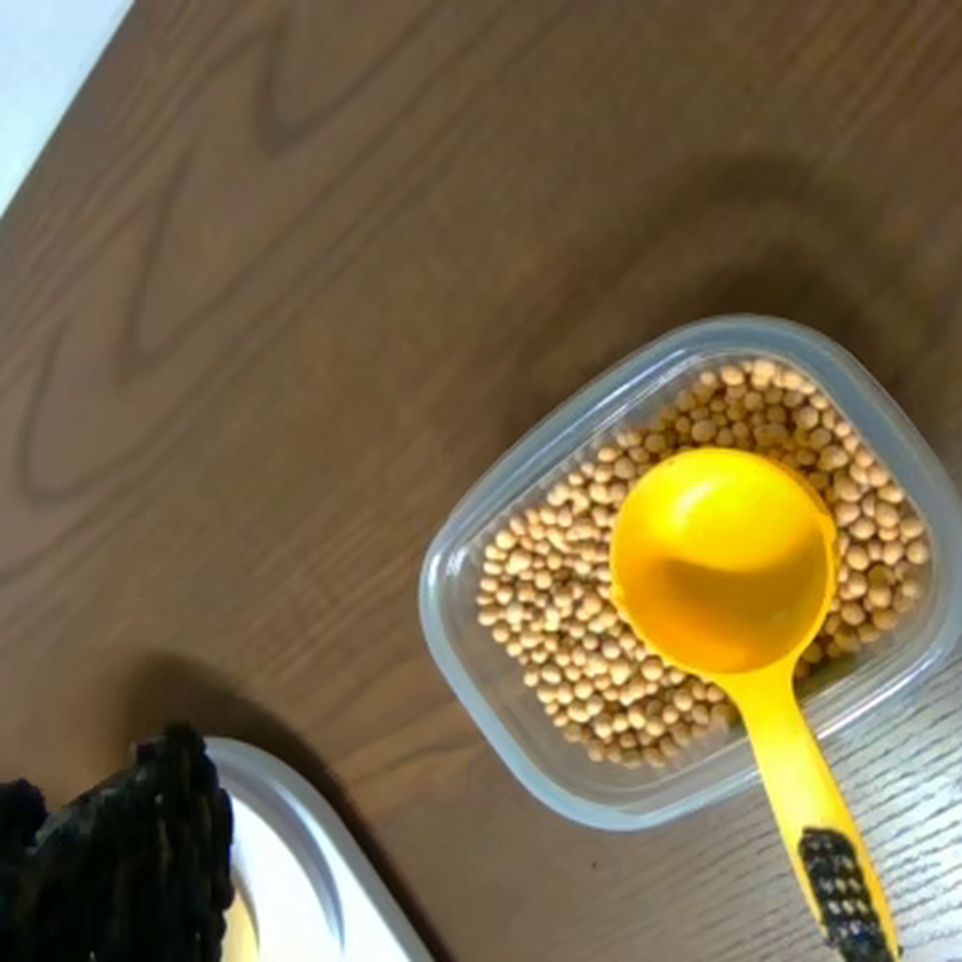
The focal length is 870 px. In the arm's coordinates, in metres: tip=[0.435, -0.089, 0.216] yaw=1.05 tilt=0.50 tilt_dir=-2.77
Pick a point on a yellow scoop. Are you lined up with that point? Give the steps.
Yellow scoop: at (725, 530)
Going straight down, the gripper lands at: (792, 539)
Offset right in the image ≈ -0.020 m
Offset up in the image ≈ 0.000 m
Image right, in the arm's axes = (cos(yaw), sin(yaw)) = (cos(1.05), sin(1.05)) = (0.498, 0.867)
Image up, in the arm's axes = (-sin(yaw), cos(yaw)) = (-0.867, 0.498)
Move = offset right × image right + offset up × image up = -0.020 × (0.498, 0.867) + 0.000 × (-0.867, 0.498) = (-0.010, -0.017) m
Target = tip + move = (0.435, -0.089) + (-0.010, -0.017) = (0.425, -0.106) m
Length of the move = √((-0.010)² + (-0.017)²) = 0.01972 m
Lined up (within 0.02 m)? 0.01972 < 0.02, so yes
